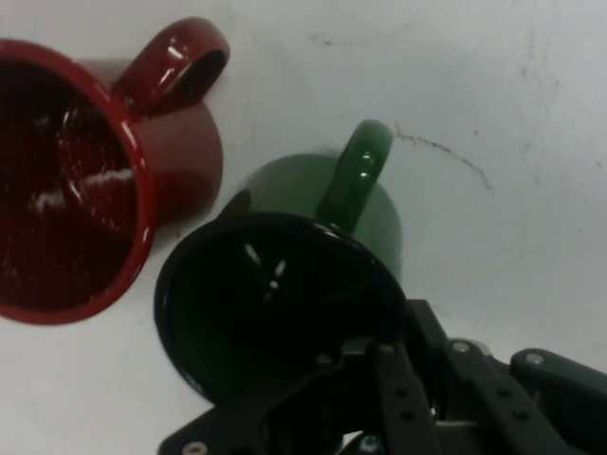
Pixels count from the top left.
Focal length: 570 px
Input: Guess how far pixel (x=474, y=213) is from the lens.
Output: ~10.2 in
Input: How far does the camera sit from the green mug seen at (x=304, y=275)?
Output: ~8.9 in
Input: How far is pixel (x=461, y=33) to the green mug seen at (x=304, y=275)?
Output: ~4.7 in
